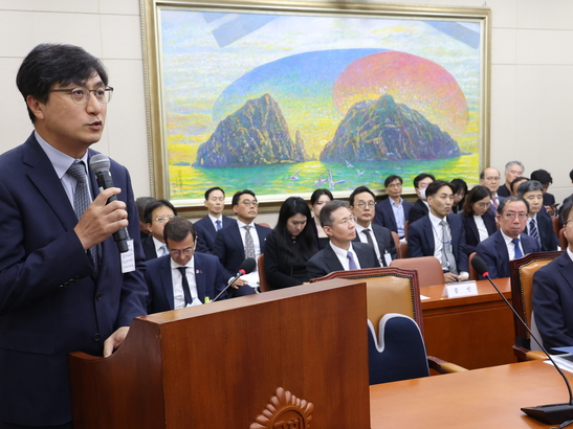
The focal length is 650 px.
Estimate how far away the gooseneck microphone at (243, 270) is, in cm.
289.8
